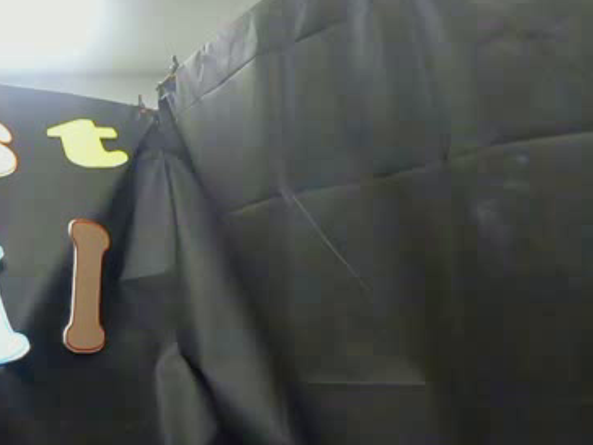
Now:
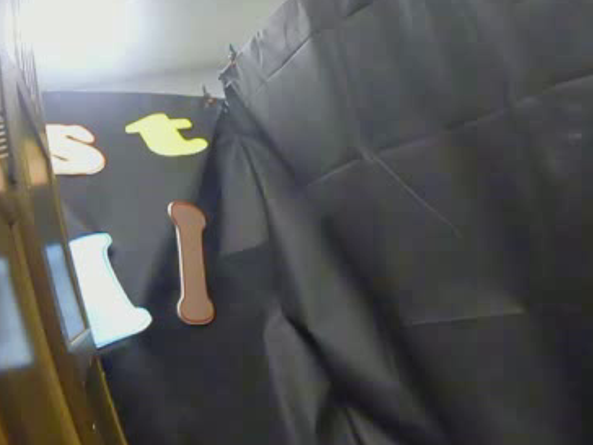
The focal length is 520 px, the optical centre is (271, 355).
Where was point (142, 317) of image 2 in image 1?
[20, 343]
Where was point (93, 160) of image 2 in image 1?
[5, 162]
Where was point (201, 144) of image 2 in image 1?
[121, 157]
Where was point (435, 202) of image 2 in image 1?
[349, 254]
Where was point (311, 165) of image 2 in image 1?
[231, 196]
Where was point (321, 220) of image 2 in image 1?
[231, 258]
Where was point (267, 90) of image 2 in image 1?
[200, 108]
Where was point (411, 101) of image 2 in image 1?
[343, 142]
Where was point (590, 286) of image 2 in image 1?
[502, 365]
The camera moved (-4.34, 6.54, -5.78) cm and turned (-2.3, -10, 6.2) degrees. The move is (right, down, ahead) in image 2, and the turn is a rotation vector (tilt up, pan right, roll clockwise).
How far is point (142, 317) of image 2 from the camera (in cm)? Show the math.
Same point in image 1: (20, 343)
Lens distortion: too large to triangulate
Depth ~ 92.3 cm
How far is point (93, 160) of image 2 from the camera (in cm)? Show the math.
Same point in image 1: (5, 162)
Lens distortion: too large to triangulate
Depth ~ 114.5 cm
